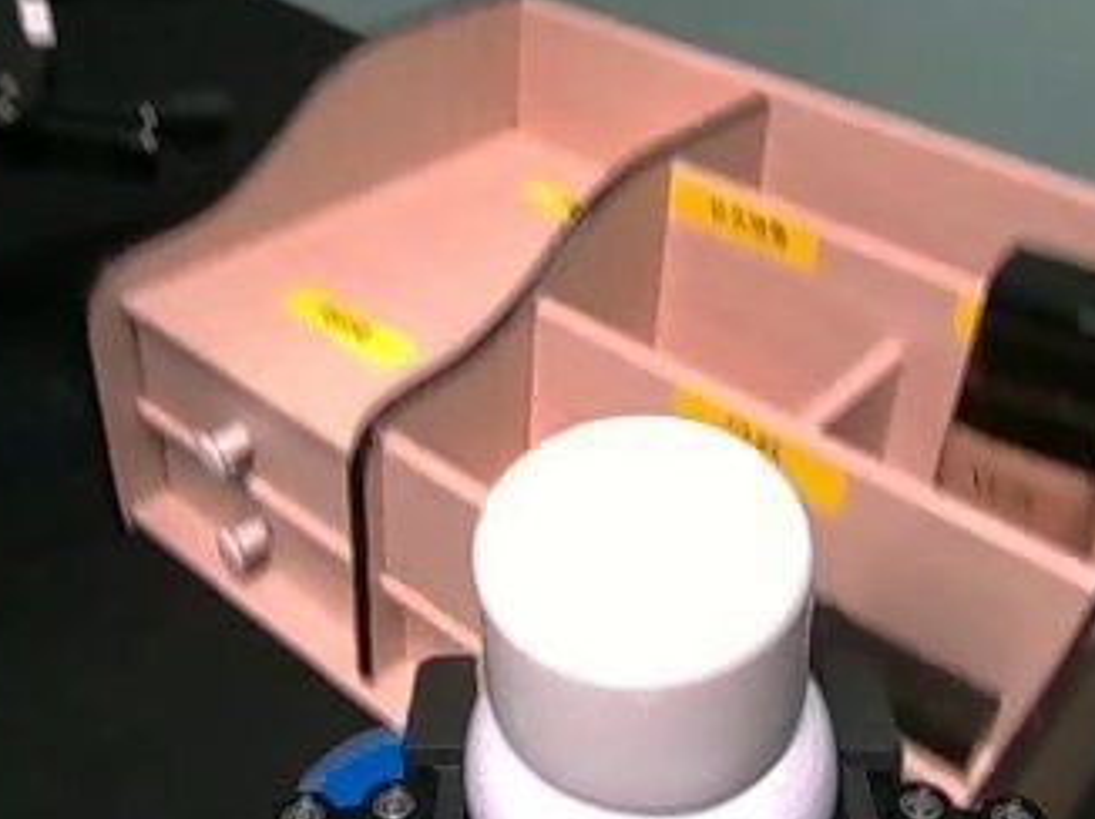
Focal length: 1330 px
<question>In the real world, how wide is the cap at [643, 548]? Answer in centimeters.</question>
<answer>Approximately 3.1 cm.</answer>
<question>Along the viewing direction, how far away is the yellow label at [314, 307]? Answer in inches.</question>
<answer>It's roughly 15.3 in from the lens.</answer>
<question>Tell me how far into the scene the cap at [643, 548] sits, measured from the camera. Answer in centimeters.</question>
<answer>Depth: 13.0 cm.</answer>
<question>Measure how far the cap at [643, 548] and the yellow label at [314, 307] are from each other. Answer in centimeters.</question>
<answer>roughly 27.4 cm</answer>
